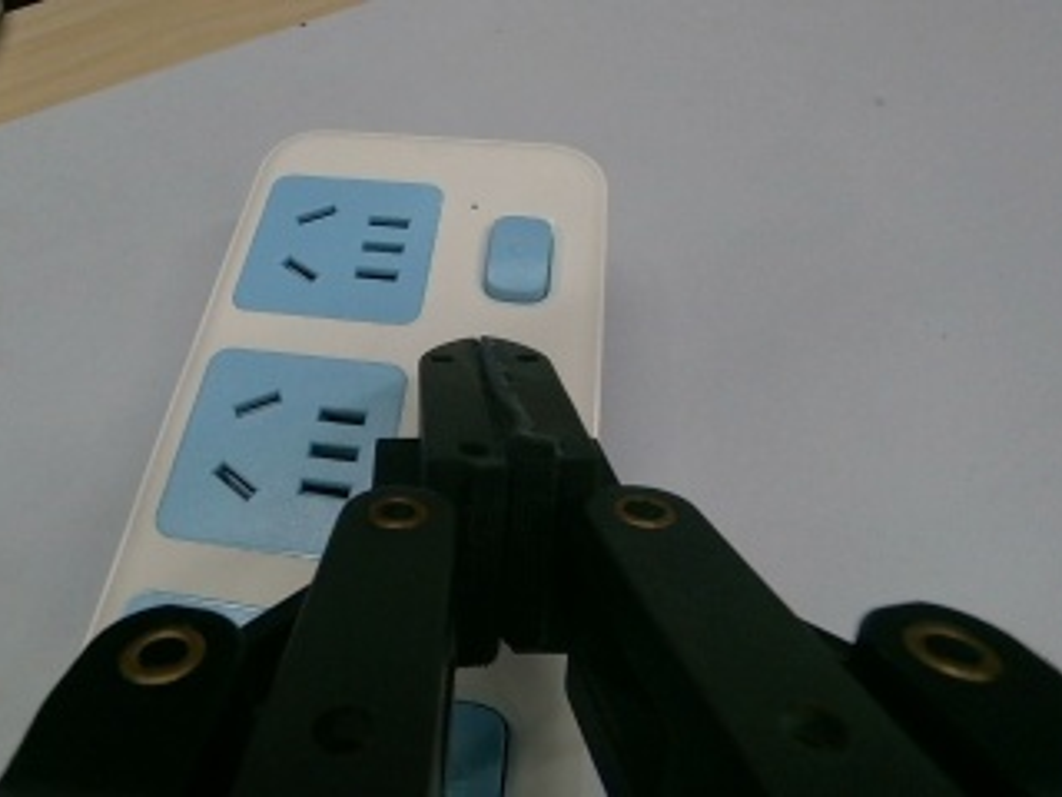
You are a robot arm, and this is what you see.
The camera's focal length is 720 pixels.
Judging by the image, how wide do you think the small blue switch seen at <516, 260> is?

0.5 inches

